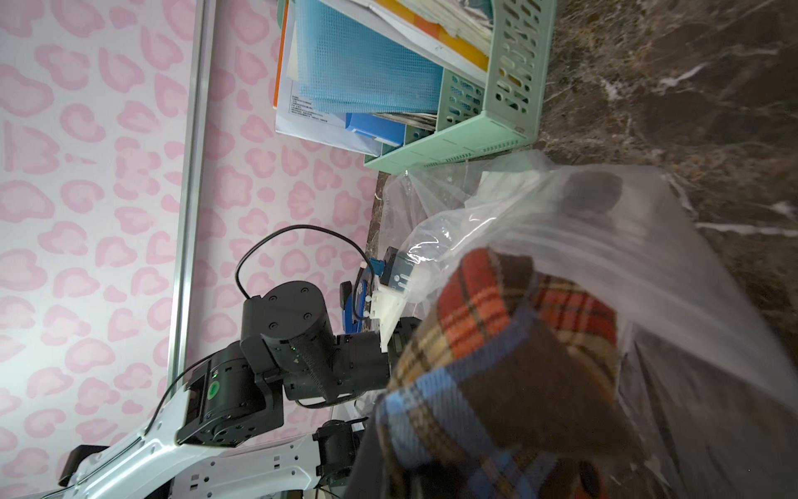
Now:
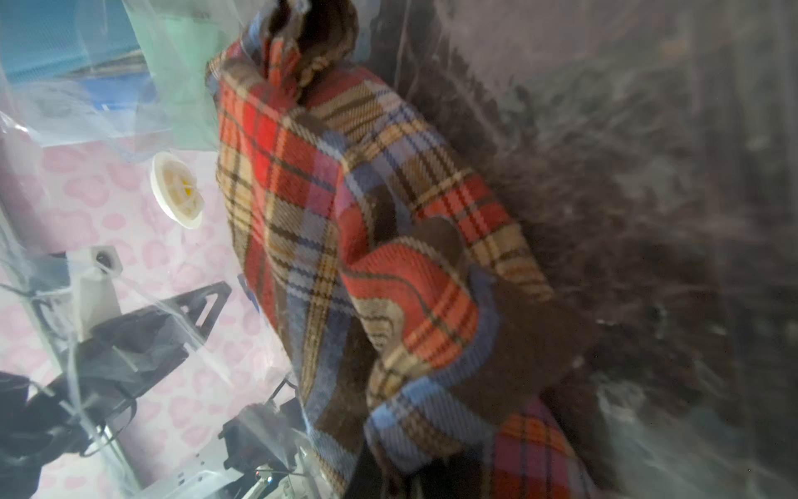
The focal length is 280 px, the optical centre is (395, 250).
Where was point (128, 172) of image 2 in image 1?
[294, 158]
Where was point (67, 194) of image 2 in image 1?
[245, 158]
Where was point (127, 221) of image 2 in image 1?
[275, 198]
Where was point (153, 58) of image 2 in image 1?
[450, 134]
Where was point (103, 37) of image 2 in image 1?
[408, 96]
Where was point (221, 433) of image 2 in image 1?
[314, 435]
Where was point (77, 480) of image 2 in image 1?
[133, 406]
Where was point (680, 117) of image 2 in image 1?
out of view
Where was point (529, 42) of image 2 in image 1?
out of view
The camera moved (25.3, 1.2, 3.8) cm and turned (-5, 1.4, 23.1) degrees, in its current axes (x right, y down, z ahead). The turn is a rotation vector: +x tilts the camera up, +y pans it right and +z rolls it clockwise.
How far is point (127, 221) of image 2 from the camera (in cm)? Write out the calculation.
Match in image 1: (275, 198)
Lens distortion: small
With the camera's turn undone = (275, 198) rotated by (5, -1.4, -23.1) degrees = (249, 227)
Shift in x = 249 - 127 = 122 px
Pixels from centre = 249 - 395 = -146 px
Depth = (focal length * move right - pixels from centre * move ahead) / shift = (280 * 25.3 - (-146) * 3.8) / 122 = (7084 - (-554.8)) / 122 = 7638.8 / 122 = 62.6 cm
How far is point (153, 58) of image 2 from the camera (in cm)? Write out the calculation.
Match in image 1: (450, 134)
Lens distortion: small, but non-square pixels can throw off triangulation
Estimated depth ≈ 29.6 cm
